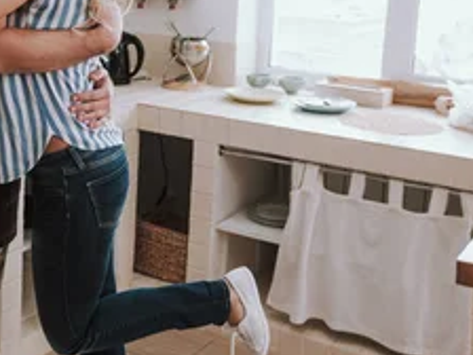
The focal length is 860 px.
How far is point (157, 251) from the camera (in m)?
3.158
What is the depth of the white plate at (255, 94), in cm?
312.1
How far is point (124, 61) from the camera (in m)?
3.430
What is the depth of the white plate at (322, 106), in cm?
300.5
